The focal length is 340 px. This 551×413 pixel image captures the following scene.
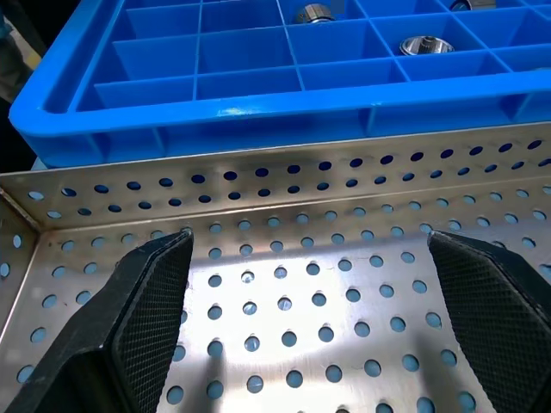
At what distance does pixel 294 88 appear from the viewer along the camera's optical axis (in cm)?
19.6

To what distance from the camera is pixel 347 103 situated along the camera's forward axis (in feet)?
0.452

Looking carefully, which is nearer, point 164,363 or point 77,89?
point 164,363

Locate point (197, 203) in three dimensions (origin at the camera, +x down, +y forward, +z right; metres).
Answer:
(-0.002, 0.170, -0.037)

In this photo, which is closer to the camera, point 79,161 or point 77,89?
point 79,161

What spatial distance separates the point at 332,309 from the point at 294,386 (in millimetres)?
34

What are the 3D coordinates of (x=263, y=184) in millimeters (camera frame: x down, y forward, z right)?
(-11, 165, -4)

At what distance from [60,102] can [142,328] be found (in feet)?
0.464

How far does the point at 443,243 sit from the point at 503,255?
0.053 feet

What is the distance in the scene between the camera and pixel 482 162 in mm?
173

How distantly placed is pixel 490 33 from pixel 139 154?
0.815 feet

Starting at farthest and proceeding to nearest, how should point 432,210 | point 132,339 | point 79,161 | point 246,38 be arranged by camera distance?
point 246,38 → point 432,210 → point 79,161 → point 132,339

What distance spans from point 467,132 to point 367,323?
0.097 metres

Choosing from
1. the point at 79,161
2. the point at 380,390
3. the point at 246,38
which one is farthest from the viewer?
the point at 246,38

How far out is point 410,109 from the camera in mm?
150

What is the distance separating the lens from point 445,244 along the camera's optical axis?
9.0 centimetres

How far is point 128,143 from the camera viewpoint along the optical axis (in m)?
0.145

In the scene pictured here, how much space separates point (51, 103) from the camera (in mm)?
154

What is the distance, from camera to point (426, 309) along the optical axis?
0.143 metres

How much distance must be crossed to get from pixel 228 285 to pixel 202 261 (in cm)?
1.8

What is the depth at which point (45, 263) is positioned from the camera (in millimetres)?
162

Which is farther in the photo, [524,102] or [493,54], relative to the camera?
[493,54]

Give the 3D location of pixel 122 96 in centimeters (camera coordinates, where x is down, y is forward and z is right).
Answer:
(-6.1, 18.6, -8.2)
